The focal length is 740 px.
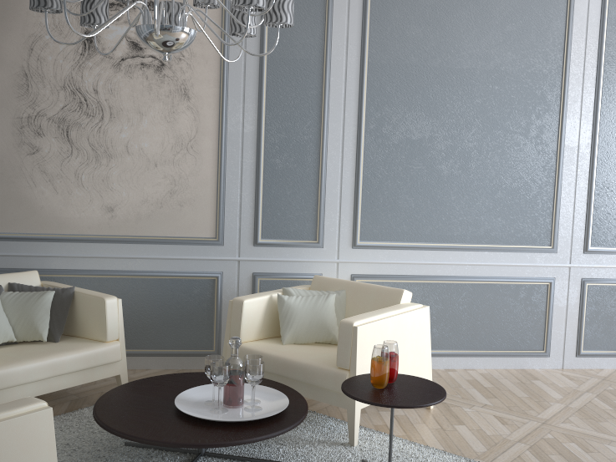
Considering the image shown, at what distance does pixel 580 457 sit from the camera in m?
3.28

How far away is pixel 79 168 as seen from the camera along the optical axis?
418 cm

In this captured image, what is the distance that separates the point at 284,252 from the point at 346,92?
1.01 meters

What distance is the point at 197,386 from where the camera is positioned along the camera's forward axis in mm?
3327

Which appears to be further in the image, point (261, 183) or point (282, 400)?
point (261, 183)

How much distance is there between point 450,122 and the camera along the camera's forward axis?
4418mm

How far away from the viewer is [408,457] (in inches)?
126

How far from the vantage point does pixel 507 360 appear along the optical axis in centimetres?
463

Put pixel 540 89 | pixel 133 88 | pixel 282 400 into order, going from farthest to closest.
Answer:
pixel 540 89, pixel 133 88, pixel 282 400

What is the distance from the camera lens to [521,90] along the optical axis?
4.45m

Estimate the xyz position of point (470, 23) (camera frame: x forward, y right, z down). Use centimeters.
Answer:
(437, 97, -123)

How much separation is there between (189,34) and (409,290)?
2289 millimetres

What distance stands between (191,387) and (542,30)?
2.93 meters

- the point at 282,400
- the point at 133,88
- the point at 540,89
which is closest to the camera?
the point at 282,400

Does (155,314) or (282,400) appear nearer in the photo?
(282,400)

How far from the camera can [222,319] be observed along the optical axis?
4379mm

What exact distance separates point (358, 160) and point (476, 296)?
112 centimetres

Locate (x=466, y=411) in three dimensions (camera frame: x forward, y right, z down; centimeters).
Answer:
(383, 82, 93)

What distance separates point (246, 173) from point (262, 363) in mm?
1534

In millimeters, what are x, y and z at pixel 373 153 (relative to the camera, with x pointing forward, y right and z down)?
(4381, 386, -461)

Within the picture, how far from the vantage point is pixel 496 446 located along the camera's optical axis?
3.37 meters

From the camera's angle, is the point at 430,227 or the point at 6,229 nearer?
the point at 6,229

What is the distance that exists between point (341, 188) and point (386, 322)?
1.15m
